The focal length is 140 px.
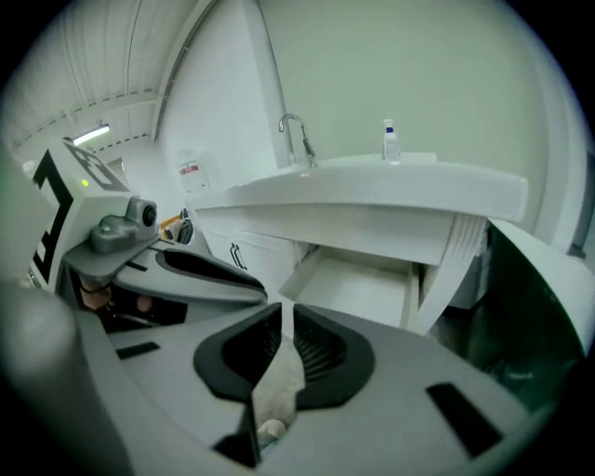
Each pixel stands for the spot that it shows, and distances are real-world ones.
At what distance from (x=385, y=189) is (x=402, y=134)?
2.142 feet

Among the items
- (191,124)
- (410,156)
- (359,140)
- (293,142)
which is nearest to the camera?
(410,156)

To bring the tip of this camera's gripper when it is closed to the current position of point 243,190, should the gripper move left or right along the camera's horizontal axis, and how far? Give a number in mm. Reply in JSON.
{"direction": "left", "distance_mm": 98}

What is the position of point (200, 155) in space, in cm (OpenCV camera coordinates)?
(-99.3, -88.6, 123.5)

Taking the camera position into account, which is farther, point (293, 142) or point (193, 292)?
point (293, 142)

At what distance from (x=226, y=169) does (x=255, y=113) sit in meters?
0.573

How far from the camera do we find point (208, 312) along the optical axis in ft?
0.249

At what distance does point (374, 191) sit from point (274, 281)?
406 millimetres

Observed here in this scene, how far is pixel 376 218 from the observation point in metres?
0.187

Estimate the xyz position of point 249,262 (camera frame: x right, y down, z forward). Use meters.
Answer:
(-0.159, 0.097, 0.512)

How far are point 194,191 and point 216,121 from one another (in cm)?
76.8

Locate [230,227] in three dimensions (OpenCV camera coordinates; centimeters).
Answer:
(-22.1, -3.5, 47.8)

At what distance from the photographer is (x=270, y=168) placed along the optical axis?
82.9 cm

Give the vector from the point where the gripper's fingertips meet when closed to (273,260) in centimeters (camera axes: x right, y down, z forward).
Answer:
(-4.6, 1.6, 29.5)

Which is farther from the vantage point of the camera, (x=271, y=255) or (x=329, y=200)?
(x=271, y=255)

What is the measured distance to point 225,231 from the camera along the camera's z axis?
51.9cm

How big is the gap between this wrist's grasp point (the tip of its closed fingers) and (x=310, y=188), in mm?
152

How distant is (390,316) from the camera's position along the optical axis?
0.763 feet

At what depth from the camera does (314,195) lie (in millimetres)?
192

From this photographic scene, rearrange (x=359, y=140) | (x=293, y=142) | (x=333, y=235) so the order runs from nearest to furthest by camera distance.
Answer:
(x=333, y=235) → (x=359, y=140) → (x=293, y=142)

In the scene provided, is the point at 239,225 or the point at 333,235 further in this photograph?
the point at 239,225

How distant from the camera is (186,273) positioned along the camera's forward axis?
7.8cm

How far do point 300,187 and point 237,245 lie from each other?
39.5 cm

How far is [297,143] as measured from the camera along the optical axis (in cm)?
79.1

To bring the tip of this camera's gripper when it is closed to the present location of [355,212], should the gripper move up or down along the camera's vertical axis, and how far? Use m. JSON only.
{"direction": "up", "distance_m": 0.091}

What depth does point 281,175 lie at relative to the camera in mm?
209

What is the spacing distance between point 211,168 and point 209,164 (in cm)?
5.6
